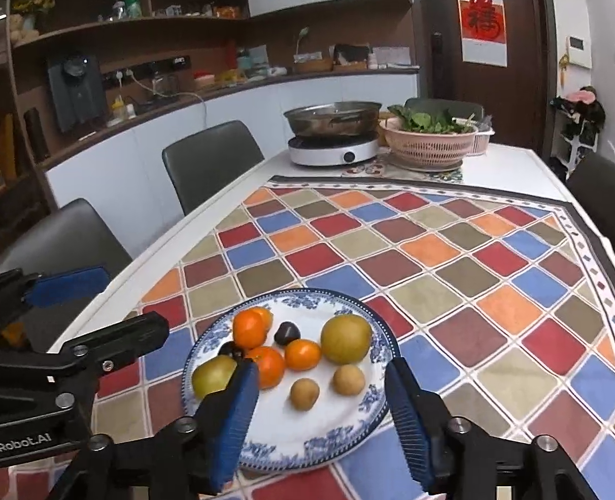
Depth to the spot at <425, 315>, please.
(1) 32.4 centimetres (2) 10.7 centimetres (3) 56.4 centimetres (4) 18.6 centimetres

(1) 32.4 centimetres

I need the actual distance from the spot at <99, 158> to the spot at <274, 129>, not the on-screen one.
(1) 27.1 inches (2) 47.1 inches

(2) 47.1 inches

